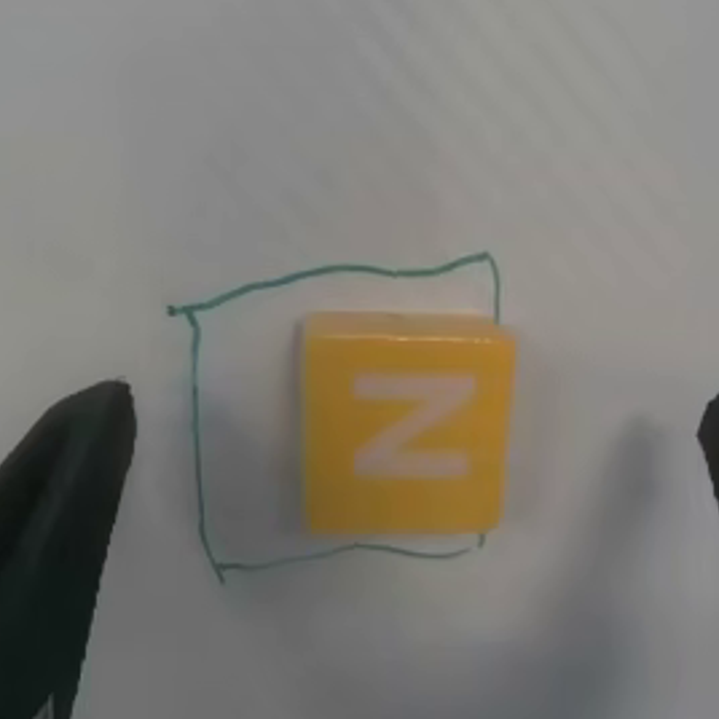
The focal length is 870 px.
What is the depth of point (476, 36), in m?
0.12
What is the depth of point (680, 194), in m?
0.13
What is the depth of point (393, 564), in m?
0.15
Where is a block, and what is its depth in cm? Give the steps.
Location: (403, 371)
Opposite edges: (304, 422), (508, 422)
Size in the image = 508 − 304 = 204 px
Actual size ≈ 3.0 cm
Distance from the camera = focal length × actual size ÷ size in the image = 870 × 3.0 ÷ 204 = 12.8 cm
